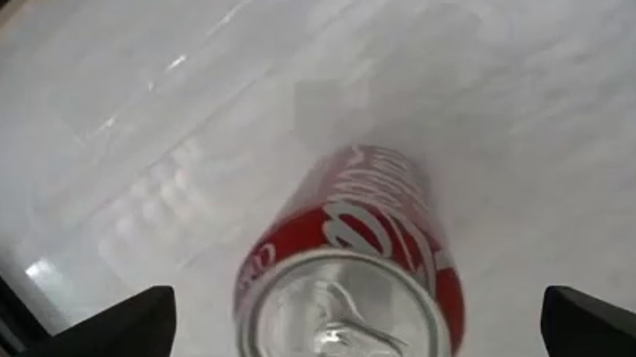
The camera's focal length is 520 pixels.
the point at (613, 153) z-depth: 224 millimetres
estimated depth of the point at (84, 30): 243 millimetres
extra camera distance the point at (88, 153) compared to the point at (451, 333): 136 millimetres
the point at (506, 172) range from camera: 232 millimetres
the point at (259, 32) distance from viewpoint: 233 millimetres
